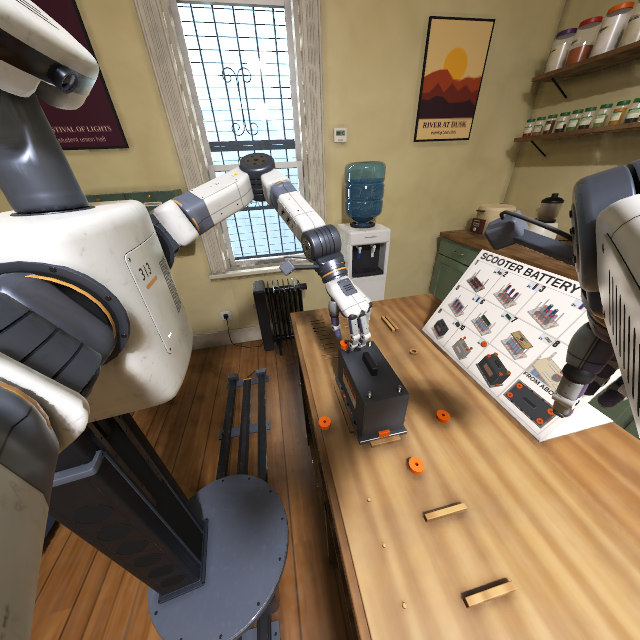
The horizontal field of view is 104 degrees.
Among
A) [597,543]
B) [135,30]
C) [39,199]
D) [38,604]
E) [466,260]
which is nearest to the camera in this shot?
[39,199]

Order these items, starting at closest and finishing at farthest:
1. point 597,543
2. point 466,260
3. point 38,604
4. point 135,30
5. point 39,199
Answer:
1. point 39,199
2. point 597,543
3. point 38,604
4. point 135,30
5. point 466,260

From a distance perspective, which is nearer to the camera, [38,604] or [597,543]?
[597,543]

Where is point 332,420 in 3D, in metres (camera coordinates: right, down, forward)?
(0.028, 0.224, 0.549)

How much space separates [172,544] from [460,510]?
723mm

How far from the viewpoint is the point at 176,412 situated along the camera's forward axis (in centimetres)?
165.5

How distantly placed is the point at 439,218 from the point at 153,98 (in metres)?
2.13

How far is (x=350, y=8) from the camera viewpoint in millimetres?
1380

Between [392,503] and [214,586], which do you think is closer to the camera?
[392,503]

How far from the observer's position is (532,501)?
0.40 meters

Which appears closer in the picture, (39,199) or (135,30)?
(39,199)

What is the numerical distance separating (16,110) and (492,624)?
0.78 metres

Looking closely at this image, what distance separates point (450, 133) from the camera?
178.6 cm

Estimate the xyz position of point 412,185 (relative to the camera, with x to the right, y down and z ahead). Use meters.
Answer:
(0.724, -1.052, 1.929)

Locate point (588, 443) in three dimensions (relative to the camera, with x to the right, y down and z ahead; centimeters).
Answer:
(53.6, 24.7, 49.2)

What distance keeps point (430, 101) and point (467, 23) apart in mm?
400

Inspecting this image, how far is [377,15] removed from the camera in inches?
55.74

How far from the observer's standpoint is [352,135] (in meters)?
1.68

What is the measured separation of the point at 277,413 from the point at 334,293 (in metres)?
1.32

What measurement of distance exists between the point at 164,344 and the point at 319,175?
5.742 feet

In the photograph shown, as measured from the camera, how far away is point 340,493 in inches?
16.74

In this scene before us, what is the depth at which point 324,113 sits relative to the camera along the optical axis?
159.1 cm

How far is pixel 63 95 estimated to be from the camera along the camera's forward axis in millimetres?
281
